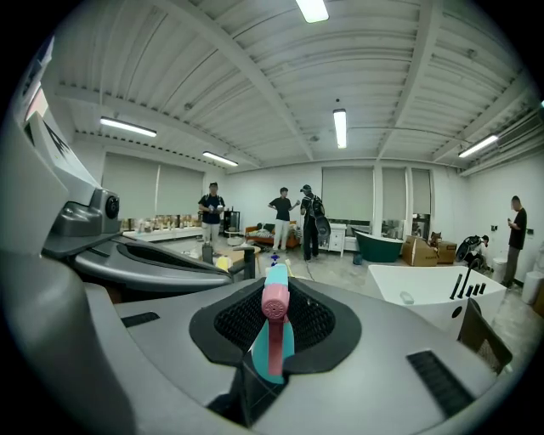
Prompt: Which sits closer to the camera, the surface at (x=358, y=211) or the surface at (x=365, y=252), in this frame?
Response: The surface at (x=365, y=252)

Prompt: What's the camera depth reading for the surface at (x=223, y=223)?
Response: 469 centimetres

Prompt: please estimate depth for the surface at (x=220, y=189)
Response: 497 centimetres

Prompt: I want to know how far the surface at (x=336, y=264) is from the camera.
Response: 248 centimetres

